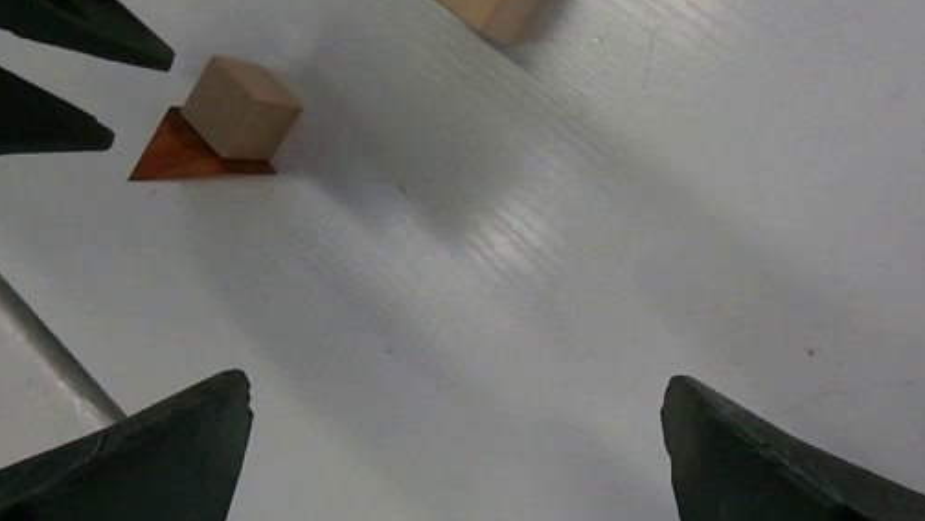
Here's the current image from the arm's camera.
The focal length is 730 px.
1. If the camera were level and pointing due south, would the cube at (241, 107) be toward the west or east?
East.
2. Which side edge, right or left, would the cube at (241, 107) leave the frame through if it took the longest horizontal path out?
Right.
